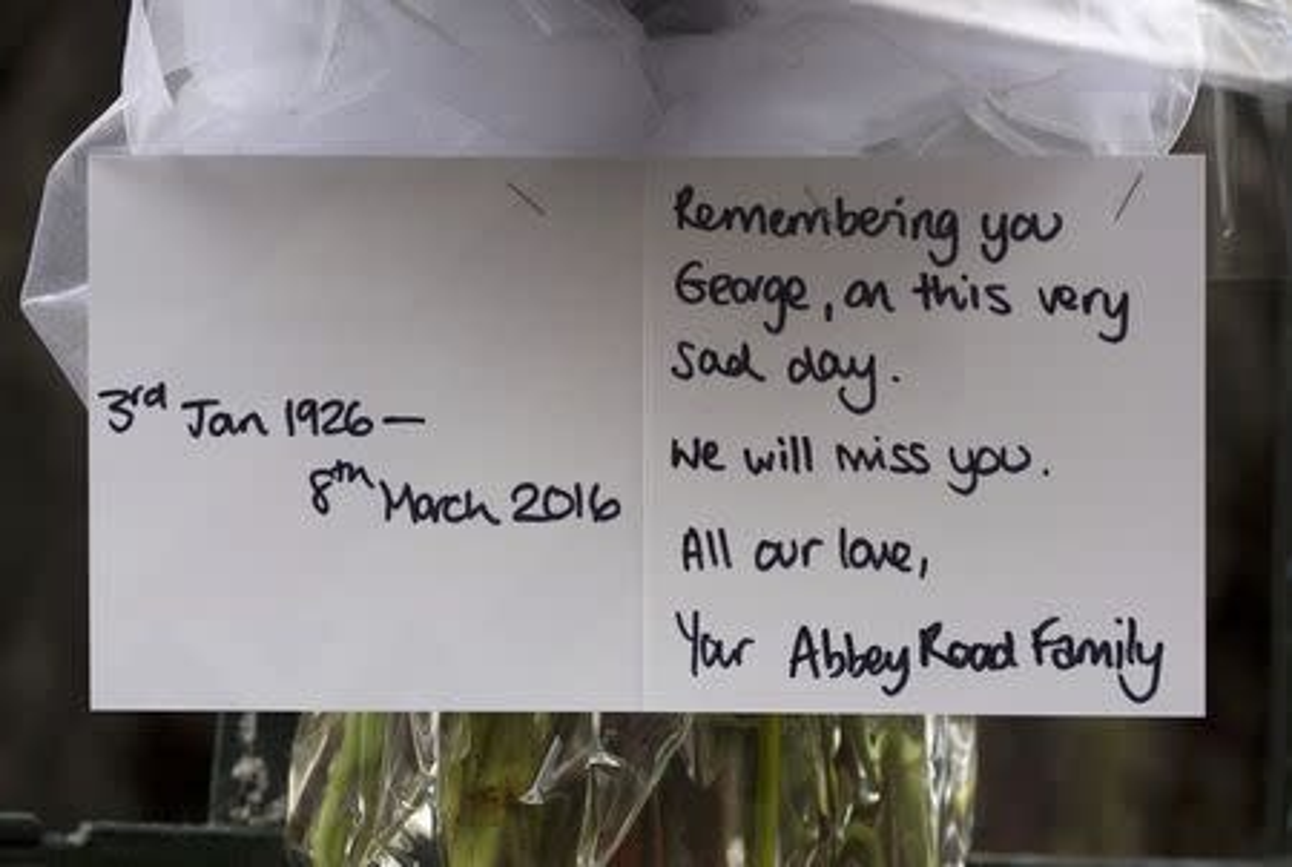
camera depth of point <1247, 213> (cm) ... 94.7
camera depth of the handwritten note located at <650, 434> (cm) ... 87.0
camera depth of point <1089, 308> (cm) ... 87.3
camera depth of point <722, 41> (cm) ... 86.5
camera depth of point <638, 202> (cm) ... 87.0
